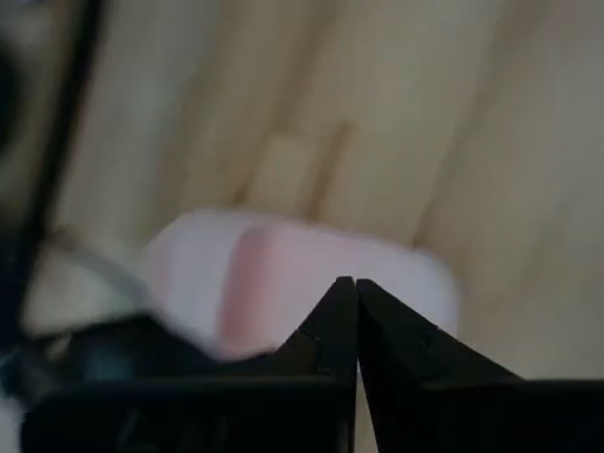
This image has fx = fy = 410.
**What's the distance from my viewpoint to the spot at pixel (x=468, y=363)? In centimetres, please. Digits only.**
6.1

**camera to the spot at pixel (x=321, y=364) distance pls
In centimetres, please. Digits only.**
6.2

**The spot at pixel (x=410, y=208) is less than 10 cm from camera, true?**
no

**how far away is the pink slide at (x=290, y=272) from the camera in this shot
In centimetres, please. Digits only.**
27.0

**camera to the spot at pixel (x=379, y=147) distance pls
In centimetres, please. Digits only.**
27.2

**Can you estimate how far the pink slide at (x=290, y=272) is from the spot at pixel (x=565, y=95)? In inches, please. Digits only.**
7.6

